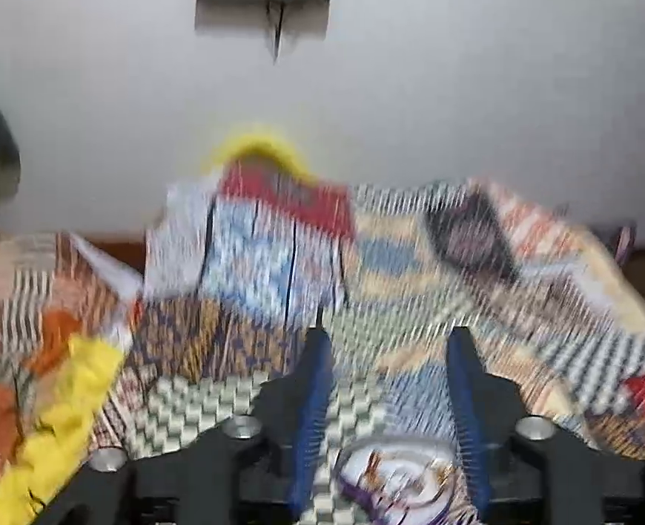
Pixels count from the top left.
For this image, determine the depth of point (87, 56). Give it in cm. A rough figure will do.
~123 centimeters

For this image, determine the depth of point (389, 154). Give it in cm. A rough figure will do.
~152 centimeters

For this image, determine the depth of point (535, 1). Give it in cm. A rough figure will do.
~127 centimeters

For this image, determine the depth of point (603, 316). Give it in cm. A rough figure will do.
~62 centimeters

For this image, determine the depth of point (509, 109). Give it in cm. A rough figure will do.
~147 centimeters

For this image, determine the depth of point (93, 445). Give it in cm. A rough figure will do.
~39 centimeters

